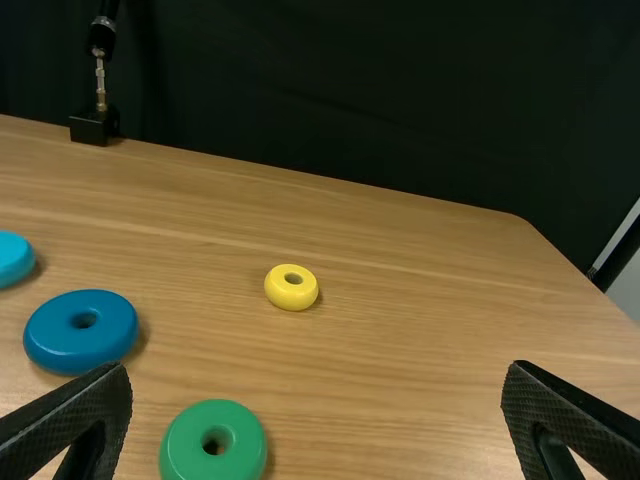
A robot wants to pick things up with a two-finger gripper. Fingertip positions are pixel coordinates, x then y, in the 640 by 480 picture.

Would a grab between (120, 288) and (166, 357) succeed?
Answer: No

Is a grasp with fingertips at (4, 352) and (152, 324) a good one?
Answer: Yes

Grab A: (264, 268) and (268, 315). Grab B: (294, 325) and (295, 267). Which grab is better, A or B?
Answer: B

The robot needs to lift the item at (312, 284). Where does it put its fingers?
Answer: [[252, 283], [326, 302]]

